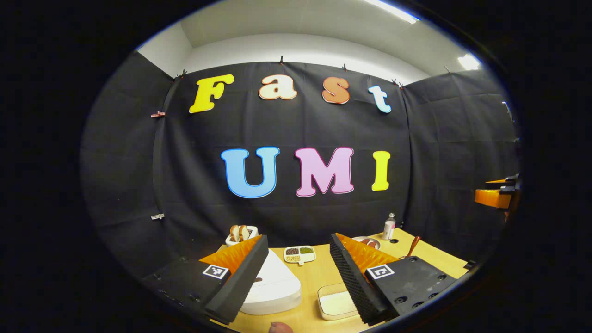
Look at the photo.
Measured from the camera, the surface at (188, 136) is 28.1in away.
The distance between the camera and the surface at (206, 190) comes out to 29.4in.
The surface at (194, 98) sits 28.0in from the camera.
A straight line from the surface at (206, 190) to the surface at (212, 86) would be 30.5in long.
